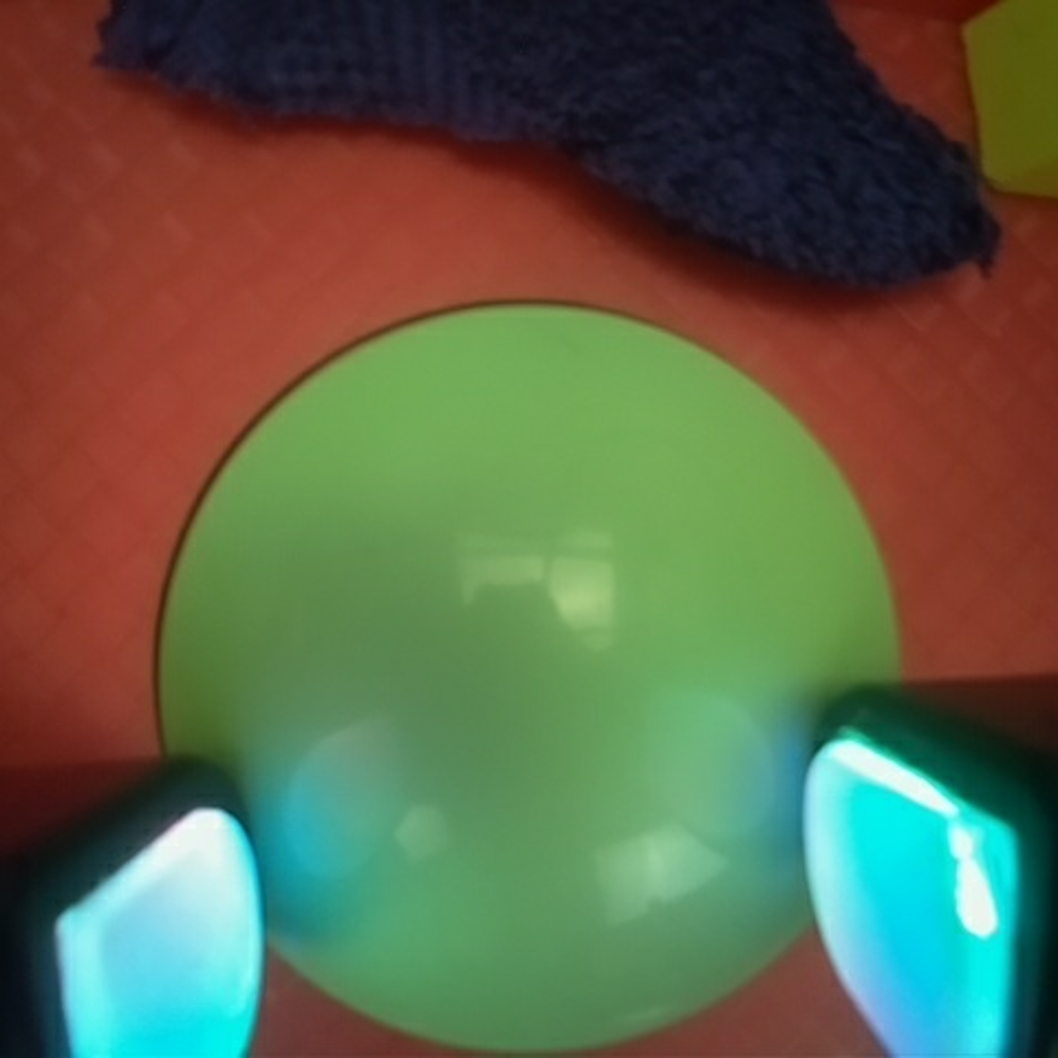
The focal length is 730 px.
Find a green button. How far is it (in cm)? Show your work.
Pixel: (523, 660)
Endpoints: (179, 554), (799, 775)
Size in pixels = √((799 - 179)² + (775 - 554)²) = 658 px
Physical size ≈ 6.1 cm
Distance = focal length · physical size / size in pixels = 730 · 6.1 / 658 = 6.8 cm
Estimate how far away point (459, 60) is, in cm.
9.2
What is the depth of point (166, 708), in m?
0.065
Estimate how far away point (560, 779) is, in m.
0.064
